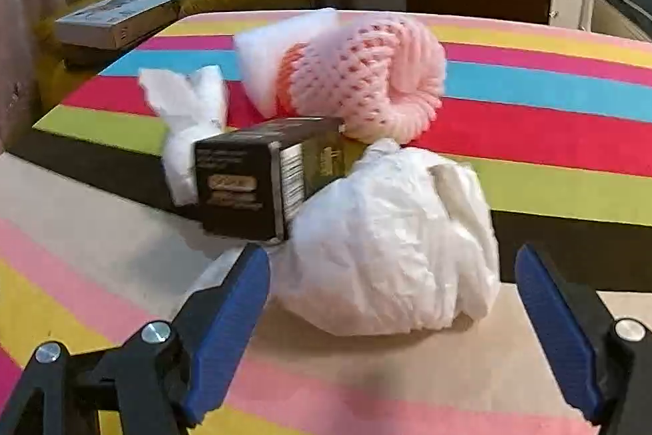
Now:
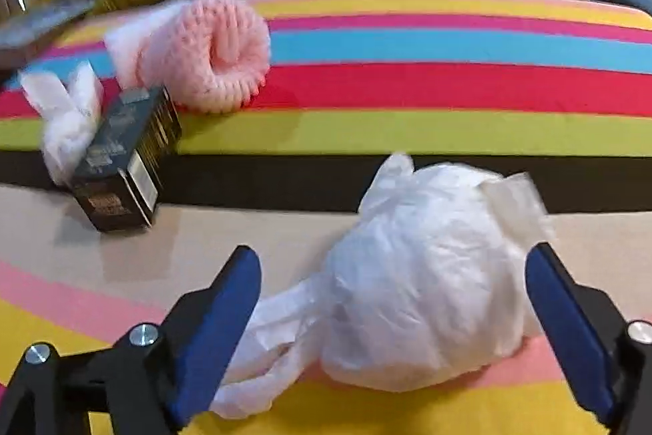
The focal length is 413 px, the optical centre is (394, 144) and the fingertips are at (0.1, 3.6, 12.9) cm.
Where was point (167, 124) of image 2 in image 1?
[335, 154]
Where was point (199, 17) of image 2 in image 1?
[382, 38]
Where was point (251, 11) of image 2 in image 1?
[433, 37]
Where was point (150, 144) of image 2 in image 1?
[309, 163]
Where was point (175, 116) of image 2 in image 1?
[343, 146]
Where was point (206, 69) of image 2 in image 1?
[384, 97]
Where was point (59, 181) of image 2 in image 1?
[183, 201]
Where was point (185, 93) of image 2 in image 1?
[357, 120]
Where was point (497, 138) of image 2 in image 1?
out of view
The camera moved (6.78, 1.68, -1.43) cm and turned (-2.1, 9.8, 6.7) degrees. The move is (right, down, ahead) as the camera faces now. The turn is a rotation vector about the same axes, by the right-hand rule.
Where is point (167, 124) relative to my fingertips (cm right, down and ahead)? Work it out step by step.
Same point in image 1: (335, 154)
Lens distortion: too large to triangulate
Depth ≈ 22.4 cm
Right of the camera ≈ -13.8 cm
Down from the camera ≈ -1.2 cm
Offset = (right, down, depth) - fingertips = (-13.8, -1.2, 22.4) - (0.1, 3.6, 12.9) = (-13.9, -4.8, 9.5) cm
Is that point where the fingertips would close? no
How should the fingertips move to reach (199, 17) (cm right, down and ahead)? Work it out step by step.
Same point in image 1: (382, 38)
Lens distortion: too large to triangulate
Depth ≈ 22.3 cm
Right of the camera ≈ -11.9 cm
Down from the camera ≈ -7.7 cm
Offset = (right, down, depth) - fingertips = (-11.9, -7.7, 22.3) - (0.1, 3.6, 12.9) = (-12.0, -11.3, 9.4) cm
Is that point where the fingertips would close? no
